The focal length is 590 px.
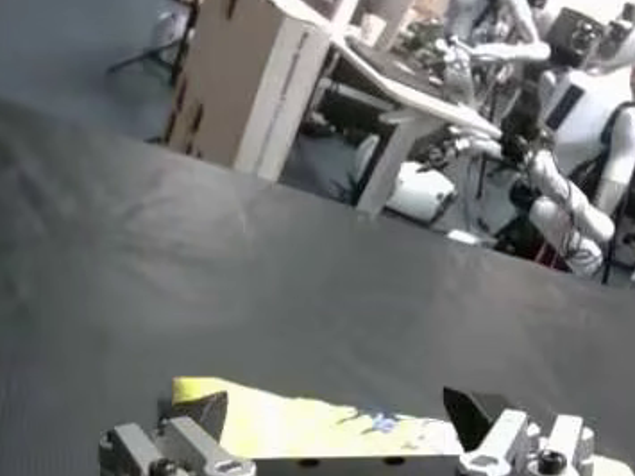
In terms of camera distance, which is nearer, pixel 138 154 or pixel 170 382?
pixel 170 382

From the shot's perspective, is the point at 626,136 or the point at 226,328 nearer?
the point at 226,328

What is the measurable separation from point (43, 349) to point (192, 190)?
30.3 centimetres

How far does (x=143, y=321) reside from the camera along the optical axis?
395 mm

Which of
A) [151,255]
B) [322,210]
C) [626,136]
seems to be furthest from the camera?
[626,136]

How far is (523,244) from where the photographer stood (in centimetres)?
232.2

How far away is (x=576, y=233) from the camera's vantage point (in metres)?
1.94

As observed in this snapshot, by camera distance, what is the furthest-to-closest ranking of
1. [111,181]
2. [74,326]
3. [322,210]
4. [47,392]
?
[322,210]
[111,181]
[74,326]
[47,392]

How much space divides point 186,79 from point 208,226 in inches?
50.33

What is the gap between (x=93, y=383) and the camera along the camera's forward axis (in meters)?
0.33

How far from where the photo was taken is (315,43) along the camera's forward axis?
3.958ft

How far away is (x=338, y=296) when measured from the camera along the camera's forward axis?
0.52 meters

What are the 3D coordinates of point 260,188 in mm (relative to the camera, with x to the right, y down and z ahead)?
(-67, -56, 685)

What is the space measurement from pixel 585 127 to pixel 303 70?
124.3cm

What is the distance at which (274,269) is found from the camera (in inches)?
20.78

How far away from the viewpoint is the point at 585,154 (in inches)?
80.49

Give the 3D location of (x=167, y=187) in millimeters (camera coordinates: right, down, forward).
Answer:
(-153, -51, 601)

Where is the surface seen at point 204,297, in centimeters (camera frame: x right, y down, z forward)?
(-8.6, 4.6, 44.7)

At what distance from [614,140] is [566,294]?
145.1 cm

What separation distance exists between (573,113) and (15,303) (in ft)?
6.71

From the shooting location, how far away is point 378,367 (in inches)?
17.44

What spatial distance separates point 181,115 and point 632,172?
4.801ft

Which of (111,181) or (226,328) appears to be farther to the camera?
(111,181)
